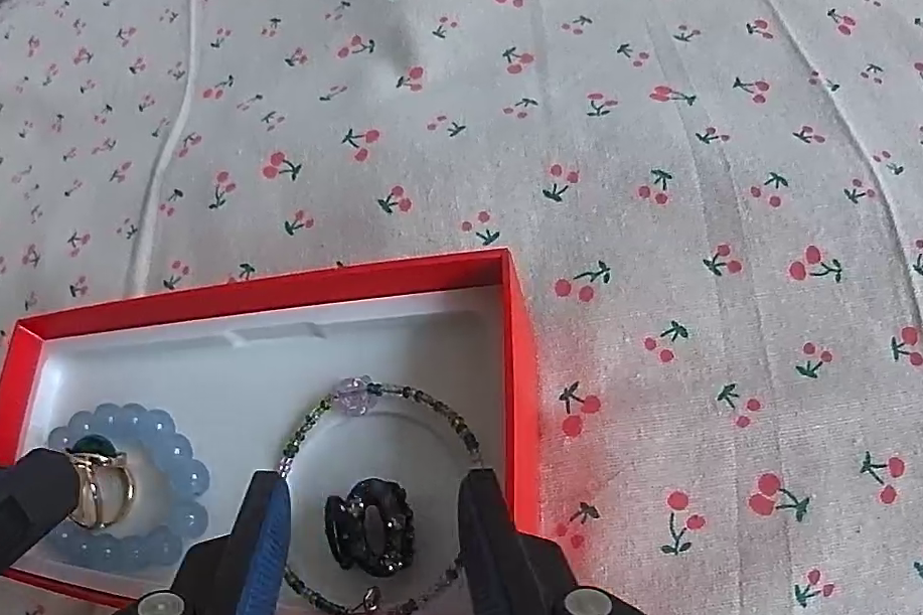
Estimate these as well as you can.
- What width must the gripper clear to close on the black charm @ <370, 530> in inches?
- 0.8 in
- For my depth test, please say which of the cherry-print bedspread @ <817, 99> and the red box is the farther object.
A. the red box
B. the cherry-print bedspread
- B
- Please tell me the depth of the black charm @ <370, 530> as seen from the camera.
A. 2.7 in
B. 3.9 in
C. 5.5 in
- C
